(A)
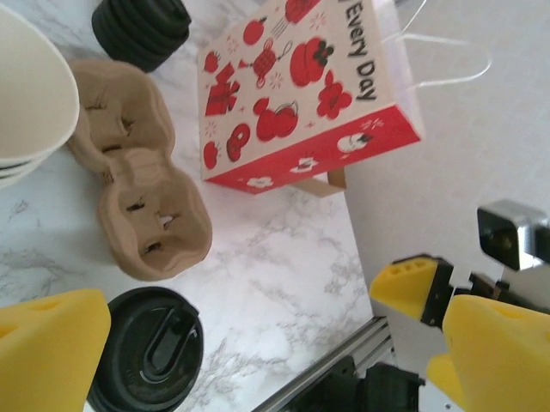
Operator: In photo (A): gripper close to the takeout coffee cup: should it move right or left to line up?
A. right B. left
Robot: B
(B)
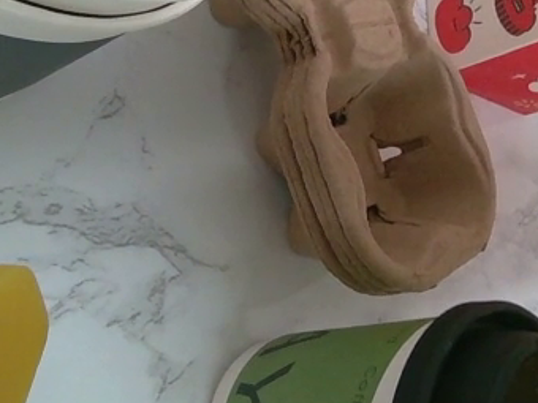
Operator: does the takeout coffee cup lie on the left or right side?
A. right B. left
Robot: A
